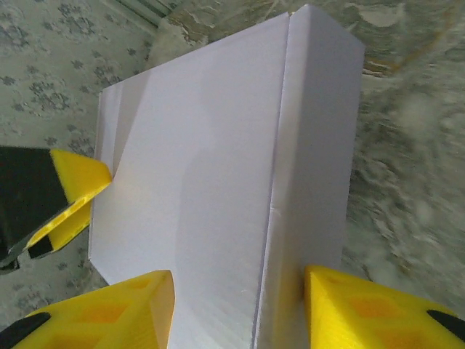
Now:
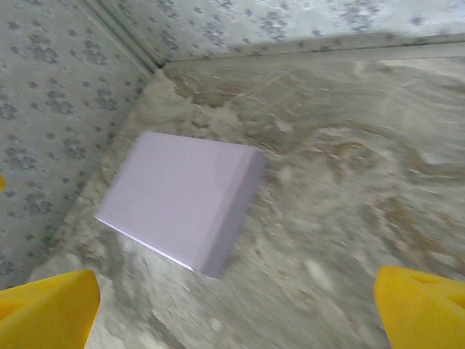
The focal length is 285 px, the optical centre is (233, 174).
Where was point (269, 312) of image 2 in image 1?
out of view
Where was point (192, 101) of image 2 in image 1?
[209, 41]
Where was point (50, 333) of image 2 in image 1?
on the gripper
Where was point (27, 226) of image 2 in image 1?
[57, 253]
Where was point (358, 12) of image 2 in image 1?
out of view
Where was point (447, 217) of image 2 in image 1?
out of view
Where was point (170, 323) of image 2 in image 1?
out of view
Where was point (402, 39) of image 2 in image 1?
out of view
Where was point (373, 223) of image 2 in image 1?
out of view
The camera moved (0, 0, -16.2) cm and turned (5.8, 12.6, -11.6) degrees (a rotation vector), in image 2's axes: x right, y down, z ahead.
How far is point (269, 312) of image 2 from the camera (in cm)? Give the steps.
Match in image 1: out of view, so can't triangulate
Depth ≈ 26.2 cm
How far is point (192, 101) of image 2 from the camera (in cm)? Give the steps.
Match in image 1: (209, 41)
Lens distortion: small
Corrected for the turn = (209, 41) rotated by (-5.8, -12.6, 11.6) degrees = (171, 63)
Shift in y = 63 - 101 = -38 px
Pixels from centre = 63 - 174 = -111 px
Depth = (focal length × move down - pixels from centre × move ahead) / shift = (285 × 0 - (-111) × (-16.2)) / (-38) = (0 - 1798.2) / (-38) = -1798.2 / (-38) = 47.3 cm
